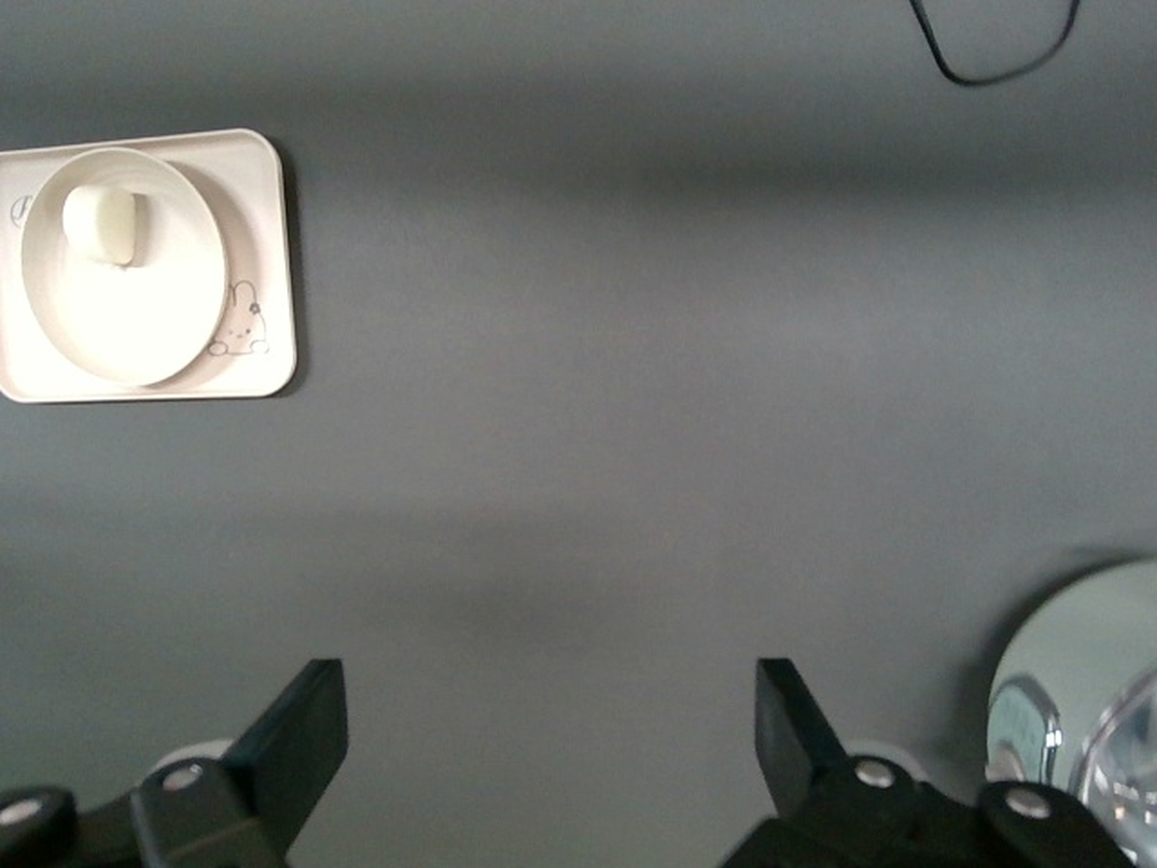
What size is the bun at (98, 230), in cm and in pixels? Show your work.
Real span ≈ 6.0 cm
Edge pixels: (96, 260), (103, 187)
Span in pixels = √((103 − 96)² + (260 − 187)²) = 73 px
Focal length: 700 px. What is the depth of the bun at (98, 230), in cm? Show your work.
Distance = focal length × real span / span in pixels = 700 × 6.0 / 73 = 57.5 cm
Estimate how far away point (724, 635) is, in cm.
56.7
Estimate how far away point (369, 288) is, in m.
0.58
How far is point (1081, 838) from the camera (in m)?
0.09
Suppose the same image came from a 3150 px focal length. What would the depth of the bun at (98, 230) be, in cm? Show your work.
Distance = focal length × real span / span in pixels = 3150 × 6.0 / 73 = 258.9 cm
